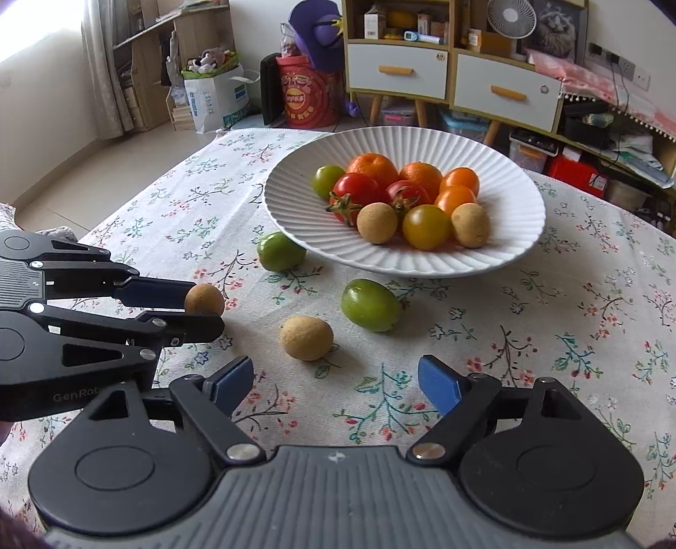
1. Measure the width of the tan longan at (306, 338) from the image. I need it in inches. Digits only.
1.1
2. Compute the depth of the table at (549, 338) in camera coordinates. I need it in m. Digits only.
0.163
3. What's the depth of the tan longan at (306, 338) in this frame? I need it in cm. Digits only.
15.7
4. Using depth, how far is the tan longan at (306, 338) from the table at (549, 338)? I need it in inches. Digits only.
5.9
